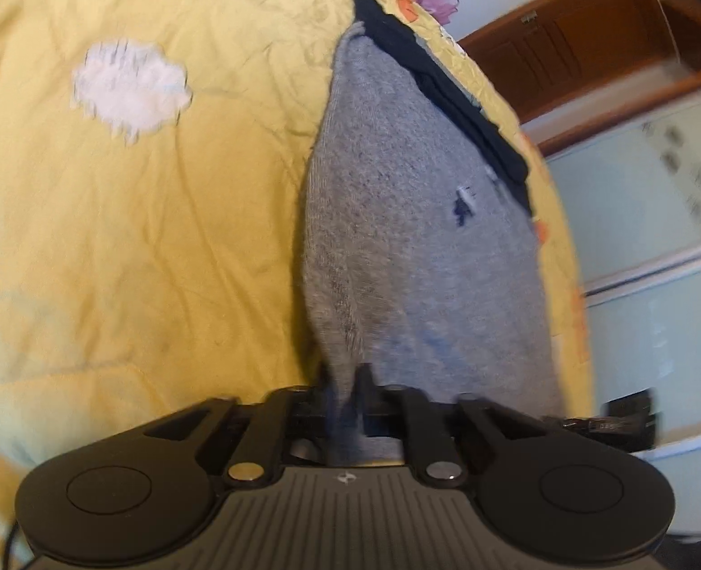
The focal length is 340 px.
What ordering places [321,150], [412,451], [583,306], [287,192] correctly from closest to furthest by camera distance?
[412,451] → [287,192] → [321,150] → [583,306]

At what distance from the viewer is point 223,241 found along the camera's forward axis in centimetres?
13.7

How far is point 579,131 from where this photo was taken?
48.44 inches

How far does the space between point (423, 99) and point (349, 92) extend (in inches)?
5.62

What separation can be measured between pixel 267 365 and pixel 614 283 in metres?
1.27

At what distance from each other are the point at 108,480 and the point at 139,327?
71mm

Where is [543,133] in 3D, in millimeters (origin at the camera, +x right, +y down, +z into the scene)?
(1555, -1226, 2196)

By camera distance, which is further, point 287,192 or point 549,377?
point 549,377

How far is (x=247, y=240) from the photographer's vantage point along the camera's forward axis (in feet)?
0.48

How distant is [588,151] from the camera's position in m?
1.22

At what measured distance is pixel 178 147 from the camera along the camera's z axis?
13.0 centimetres

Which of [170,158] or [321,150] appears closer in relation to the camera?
[170,158]

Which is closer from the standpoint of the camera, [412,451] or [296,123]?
[412,451]

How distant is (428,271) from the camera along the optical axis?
0.23 metres

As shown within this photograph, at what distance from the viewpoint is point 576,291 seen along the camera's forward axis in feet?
2.26

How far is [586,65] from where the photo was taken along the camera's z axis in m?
1.66

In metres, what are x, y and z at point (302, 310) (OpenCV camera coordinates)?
(-0.022, 0.012, 0.157)

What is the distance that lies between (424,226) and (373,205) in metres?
0.06

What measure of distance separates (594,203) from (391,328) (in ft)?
4.73

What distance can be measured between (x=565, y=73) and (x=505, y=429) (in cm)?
286.1

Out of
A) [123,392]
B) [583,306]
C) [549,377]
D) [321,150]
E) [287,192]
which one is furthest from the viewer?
[583,306]

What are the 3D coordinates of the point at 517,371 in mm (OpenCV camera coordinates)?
(171, 87, 306)

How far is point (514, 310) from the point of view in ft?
1.10
